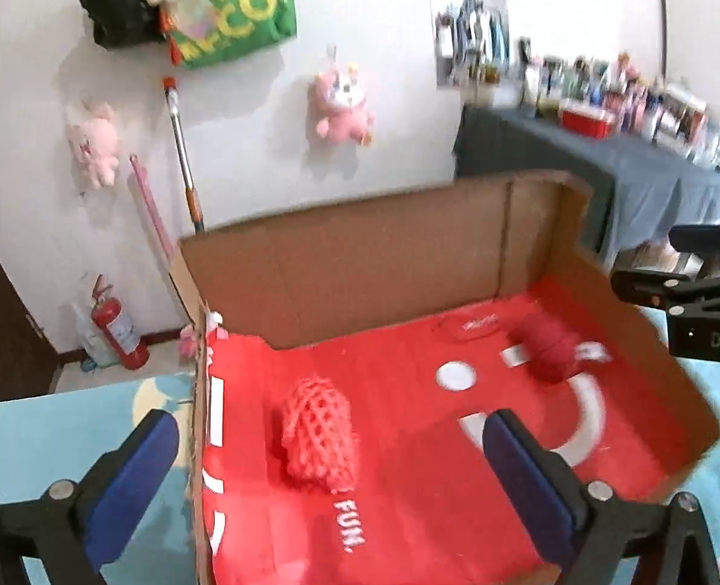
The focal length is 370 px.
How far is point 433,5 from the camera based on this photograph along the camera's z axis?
0.88 meters

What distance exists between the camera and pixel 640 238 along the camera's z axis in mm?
716

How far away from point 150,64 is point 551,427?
47.47 inches

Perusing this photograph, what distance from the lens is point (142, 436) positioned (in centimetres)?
8.2

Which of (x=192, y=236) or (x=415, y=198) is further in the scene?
(x=415, y=198)

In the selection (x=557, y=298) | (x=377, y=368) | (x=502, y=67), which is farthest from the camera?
(x=502, y=67)

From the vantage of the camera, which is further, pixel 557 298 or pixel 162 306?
pixel 162 306

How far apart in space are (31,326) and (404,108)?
1717 millimetres

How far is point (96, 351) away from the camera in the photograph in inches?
48.64

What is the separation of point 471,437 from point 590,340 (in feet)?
0.53

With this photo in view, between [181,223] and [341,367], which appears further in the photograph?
[181,223]

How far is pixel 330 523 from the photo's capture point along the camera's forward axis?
21.5 centimetres

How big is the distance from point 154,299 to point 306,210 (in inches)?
49.39

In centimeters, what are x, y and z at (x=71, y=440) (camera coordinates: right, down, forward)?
(-28.5, 14.7, 26.2)

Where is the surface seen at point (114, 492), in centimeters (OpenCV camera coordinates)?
(-5.5, 4.6, 6.1)

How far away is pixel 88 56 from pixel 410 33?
38.79 inches

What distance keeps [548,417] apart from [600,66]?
1.37 m

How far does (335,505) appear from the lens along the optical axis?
0.741 feet

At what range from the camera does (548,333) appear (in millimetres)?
303

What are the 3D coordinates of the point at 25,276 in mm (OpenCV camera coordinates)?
(-1336, -83, 1030)

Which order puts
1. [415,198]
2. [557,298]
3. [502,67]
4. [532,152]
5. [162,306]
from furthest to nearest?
1. [162,306]
2. [502,67]
3. [532,152]
4. [557,298]
5. [415,198]

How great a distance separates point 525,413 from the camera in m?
0.27

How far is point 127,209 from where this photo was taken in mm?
1037
